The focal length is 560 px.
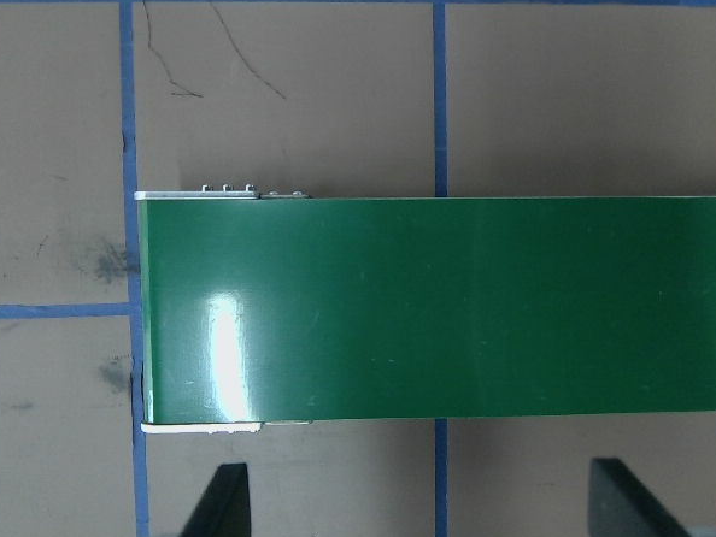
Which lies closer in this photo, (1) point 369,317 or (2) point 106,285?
(1) point 369,317

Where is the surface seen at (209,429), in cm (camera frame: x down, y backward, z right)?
(10.8, -37.6, -10.0)

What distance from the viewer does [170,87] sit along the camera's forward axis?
435 mm

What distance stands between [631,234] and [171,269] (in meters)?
0.315

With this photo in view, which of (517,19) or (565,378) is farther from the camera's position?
(517,19)

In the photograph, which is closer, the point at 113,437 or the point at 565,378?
the point at 565,378

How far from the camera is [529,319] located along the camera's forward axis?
0.384 metres

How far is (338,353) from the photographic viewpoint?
0.380 meters

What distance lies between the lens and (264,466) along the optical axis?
0.450 metres

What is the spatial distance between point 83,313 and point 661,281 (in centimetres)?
43.2

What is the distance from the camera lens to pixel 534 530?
45.7 centimetres

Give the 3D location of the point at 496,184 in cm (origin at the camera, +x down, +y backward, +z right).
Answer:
(-6.7, -44.3, 11.0)

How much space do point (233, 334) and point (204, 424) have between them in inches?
2.49

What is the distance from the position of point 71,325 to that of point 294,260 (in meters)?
0.200

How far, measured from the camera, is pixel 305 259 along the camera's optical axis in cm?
37.7

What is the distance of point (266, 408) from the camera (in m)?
0.378

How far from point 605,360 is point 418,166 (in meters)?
0.200

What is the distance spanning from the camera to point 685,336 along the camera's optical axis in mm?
387

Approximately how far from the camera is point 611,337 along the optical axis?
1.266 ft

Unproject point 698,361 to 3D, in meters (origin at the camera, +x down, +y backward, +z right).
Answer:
(0.066, -0.387, 0.241)

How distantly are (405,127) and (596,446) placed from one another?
0.304 metres
